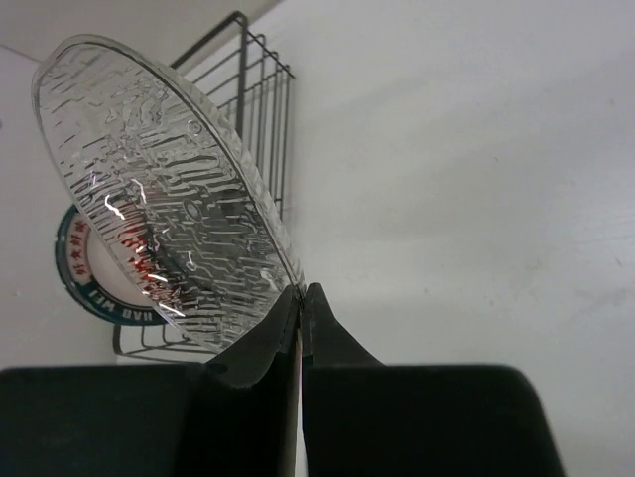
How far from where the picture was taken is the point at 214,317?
0.189 meters

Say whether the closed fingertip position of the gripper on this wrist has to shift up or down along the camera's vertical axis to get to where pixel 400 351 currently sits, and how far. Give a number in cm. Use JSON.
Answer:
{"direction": "down", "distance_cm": 8.3}

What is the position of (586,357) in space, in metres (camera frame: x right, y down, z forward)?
(0.186, 0.081, 0.270)

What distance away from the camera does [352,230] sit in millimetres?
428

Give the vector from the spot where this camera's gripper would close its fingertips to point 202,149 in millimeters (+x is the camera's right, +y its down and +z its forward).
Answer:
(-40, -55, 3)

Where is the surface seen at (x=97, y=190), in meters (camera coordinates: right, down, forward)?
(-0.104, -0.024, 0.182)

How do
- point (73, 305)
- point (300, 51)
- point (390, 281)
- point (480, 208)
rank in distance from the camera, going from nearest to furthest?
1. point (480, 208)
2. point (390, 281)
3. point (300, 51)
4. point (73, 305)

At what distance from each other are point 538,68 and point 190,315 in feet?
1.099

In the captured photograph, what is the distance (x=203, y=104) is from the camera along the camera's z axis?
0.144 m

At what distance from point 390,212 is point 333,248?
0.079 meters

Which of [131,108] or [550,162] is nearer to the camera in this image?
[131,108]

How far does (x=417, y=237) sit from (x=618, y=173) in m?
0.161

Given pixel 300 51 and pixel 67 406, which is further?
pixel 300 51

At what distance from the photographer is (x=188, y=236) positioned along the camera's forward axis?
17.7 cm

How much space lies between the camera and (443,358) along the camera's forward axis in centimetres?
33.7

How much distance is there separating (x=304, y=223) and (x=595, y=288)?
0.302m

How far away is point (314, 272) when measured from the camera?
454 millimetres

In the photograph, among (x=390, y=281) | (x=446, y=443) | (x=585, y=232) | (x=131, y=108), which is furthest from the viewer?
(x=390, y=281)

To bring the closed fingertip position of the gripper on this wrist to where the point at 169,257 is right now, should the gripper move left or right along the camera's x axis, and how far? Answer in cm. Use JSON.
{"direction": "left", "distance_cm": 6.6}

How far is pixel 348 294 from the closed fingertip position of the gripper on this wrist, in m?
0.272

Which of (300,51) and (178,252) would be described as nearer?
(178,252)

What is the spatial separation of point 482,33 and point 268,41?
0.353m

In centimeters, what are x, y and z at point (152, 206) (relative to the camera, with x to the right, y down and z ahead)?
(-7.6, -1.6, 17.7)

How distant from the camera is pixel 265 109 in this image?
575 mm

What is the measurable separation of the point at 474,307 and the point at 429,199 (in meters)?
0.109

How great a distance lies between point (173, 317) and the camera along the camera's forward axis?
0.196 m

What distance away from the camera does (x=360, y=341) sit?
1.299 feet
